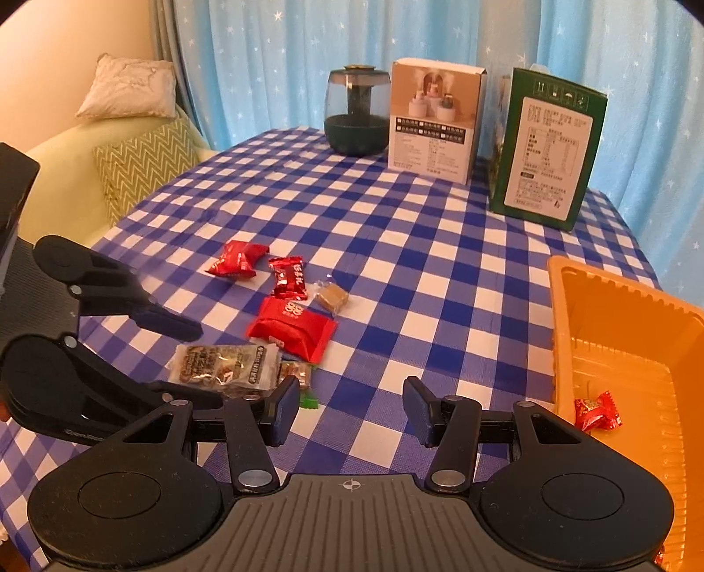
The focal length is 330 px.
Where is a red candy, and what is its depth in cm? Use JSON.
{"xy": [299, 330], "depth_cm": 24.5}
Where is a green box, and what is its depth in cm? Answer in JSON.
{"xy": [553, 122], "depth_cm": 28.8}
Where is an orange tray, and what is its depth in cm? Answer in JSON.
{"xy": [627, 338], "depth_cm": 22.6}
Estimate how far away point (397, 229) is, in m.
0.363
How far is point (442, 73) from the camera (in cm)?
36.5
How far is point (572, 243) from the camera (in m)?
0.351
